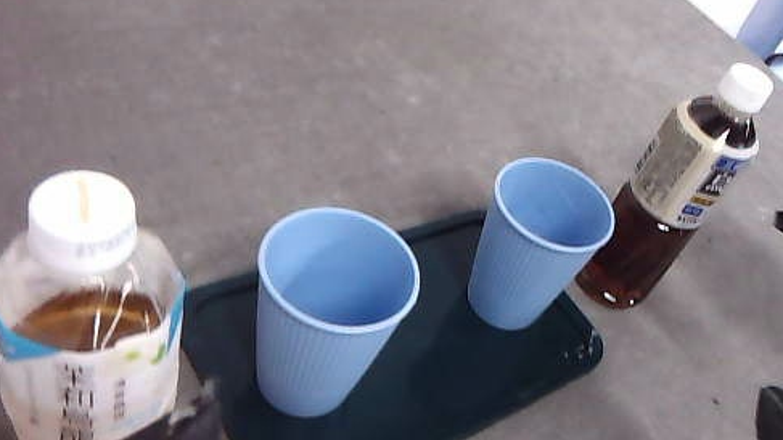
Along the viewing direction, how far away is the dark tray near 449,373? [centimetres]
I'd estimate 49 cm.
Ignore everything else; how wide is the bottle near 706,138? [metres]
Maybe 0.06 m.
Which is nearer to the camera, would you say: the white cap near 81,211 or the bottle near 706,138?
The closer one is the white cap.
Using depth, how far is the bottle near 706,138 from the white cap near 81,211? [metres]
approx 0.35 m
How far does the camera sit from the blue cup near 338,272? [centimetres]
The blue cup near 338,272 sits about 43 cm away.
